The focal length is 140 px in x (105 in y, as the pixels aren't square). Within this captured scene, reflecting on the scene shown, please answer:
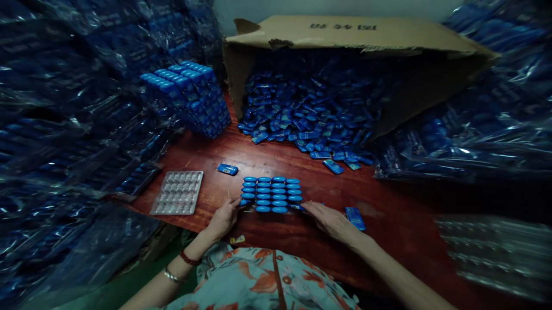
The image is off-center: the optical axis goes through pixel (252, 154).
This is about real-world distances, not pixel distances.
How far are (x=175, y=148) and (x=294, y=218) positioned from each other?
53.1 centimetres

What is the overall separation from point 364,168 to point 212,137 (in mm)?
576

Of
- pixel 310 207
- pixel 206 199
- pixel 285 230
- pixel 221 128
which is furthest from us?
pixel 221 128

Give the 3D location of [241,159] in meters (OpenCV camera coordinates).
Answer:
(-0.041, 0.025, 0.504)

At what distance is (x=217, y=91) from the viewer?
43.4cm

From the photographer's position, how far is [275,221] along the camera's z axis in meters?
0.379

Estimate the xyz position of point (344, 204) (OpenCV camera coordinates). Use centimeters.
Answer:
(26.8, 19.7, 39.9)

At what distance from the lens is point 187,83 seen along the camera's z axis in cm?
33.5

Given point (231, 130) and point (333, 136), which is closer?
point (333, 136)

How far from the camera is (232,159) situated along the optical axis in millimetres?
506

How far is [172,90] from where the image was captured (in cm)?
31.9

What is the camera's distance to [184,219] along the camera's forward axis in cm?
39.0

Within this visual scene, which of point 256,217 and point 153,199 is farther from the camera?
point 153,199

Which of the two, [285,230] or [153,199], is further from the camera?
[153,199]

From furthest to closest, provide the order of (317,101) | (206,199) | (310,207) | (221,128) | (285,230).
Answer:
(221,128) → (317,101) → (206,199) → (285,230) → (310,207)

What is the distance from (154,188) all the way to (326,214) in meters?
0.507

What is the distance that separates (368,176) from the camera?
449 millimetres

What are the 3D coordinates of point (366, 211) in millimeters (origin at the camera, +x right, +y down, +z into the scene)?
(321, 218, 385)

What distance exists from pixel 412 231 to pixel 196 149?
731mm

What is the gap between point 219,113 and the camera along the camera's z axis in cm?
50.4

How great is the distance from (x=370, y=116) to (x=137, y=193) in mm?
816

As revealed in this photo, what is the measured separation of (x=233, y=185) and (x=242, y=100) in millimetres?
427

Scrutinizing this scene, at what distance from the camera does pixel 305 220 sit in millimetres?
375
